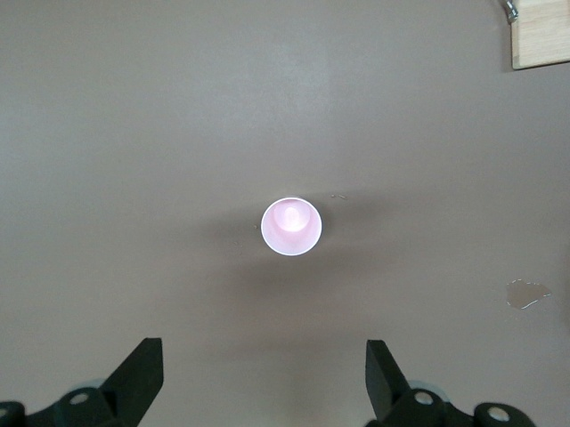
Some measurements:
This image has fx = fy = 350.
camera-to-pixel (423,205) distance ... 0.514 meters
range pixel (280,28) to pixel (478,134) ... 0.316 meters
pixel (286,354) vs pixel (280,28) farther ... pixel (286,354)
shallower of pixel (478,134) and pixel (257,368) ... pixel (478,134)
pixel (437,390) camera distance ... 0.580 meters
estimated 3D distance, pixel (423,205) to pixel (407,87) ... 0.170 meters
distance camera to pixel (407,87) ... 0.479 meters
